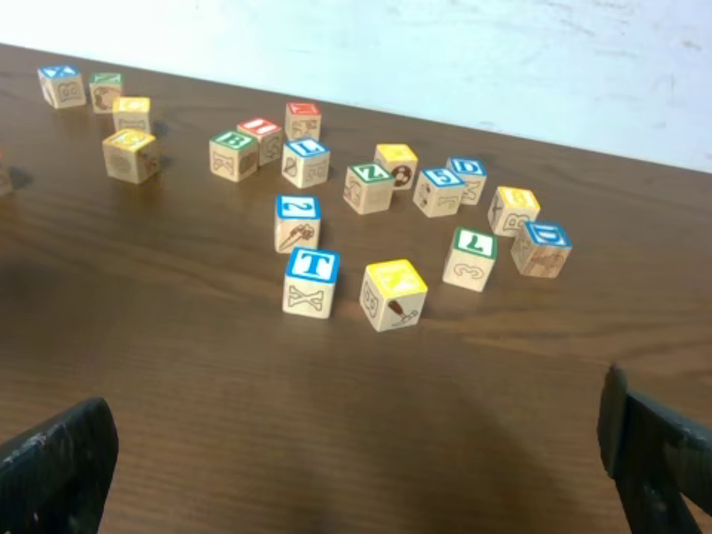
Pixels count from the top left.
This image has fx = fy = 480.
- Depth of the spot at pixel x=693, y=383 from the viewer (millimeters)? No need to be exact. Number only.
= 301
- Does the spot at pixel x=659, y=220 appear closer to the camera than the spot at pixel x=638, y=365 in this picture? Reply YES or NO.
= NO
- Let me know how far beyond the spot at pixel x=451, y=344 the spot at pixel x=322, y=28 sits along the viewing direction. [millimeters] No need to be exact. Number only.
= 227
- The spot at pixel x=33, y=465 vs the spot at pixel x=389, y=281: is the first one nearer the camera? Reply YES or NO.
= YES
